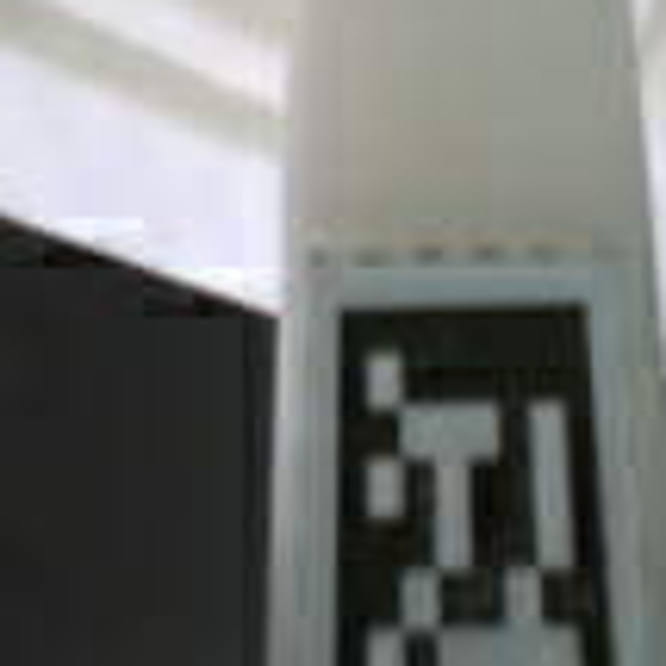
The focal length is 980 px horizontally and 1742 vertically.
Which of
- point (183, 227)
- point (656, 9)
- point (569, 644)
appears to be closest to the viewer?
point (569, 644)

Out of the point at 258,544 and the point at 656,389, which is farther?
the point at 258,544

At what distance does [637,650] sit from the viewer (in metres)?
0.067

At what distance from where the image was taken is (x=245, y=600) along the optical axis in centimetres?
26.7

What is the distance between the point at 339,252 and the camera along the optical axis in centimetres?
7.5

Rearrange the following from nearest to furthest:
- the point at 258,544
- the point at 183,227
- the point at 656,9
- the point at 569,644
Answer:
1. the point at 569,644
2. the point at 656,9
3. the point at 183,227
4. the point at 258,544

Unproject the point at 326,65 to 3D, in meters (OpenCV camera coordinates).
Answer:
(-0.001, -0.012, 0.079)

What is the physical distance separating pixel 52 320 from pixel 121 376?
0.63 inches

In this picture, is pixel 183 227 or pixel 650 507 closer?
pixel 650 507

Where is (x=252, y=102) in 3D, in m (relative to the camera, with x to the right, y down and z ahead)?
(-0.011, -0.017, 0.131)

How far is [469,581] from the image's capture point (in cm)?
6.9

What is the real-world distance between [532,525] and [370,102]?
0.075 ft

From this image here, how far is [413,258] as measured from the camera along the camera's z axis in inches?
2.94

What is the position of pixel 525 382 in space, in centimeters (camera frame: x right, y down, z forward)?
(1.4, 0.2, 7.2)

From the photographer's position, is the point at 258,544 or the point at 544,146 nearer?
the point at 544,146

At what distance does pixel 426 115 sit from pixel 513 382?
0.014 metres

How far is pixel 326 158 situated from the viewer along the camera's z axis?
0.077 m

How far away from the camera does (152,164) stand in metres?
0.139

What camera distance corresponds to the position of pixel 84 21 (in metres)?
0.127

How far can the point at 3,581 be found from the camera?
0.885 ft

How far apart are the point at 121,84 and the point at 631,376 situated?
0.081 m
